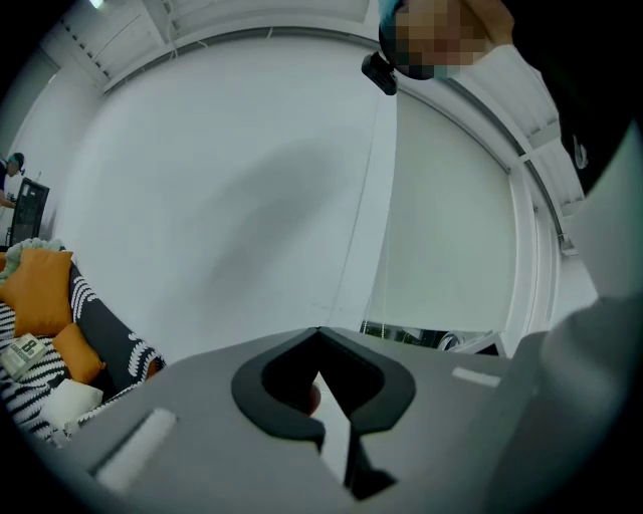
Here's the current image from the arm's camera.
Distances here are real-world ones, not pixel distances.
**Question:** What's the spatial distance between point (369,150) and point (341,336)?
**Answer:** My estimate is 0.553 metres.

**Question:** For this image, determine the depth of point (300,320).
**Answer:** That's 0.377 metres.

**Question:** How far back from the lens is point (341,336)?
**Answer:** Point (341,336) sits about 0.094 metres away.

